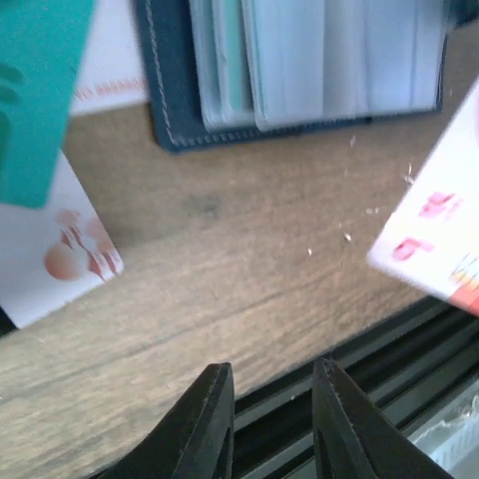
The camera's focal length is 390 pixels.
Query: Gripper aimed at the teal credit card @ <15, 50>, within 4.2 cm? Format: JSON
Result: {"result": false}
Query: The teal credit card @ <15, 50>: how far in front of the fingers, along the direction the hand points (cm)? Format: JSON
Result: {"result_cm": 4.2}
